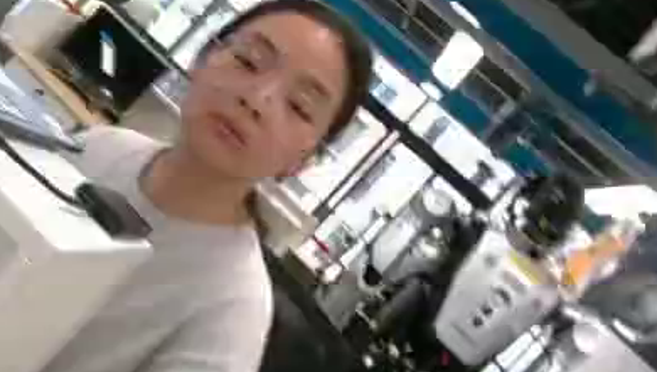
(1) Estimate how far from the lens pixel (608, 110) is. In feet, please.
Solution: Approximately 13.2ft
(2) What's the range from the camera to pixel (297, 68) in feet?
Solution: Approximately 2.2ft
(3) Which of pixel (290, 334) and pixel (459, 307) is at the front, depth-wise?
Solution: Pixel (290, 334)
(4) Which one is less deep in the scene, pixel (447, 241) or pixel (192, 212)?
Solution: Pixel (192, 212)
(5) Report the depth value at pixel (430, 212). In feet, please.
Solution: Approximately 6.8ft
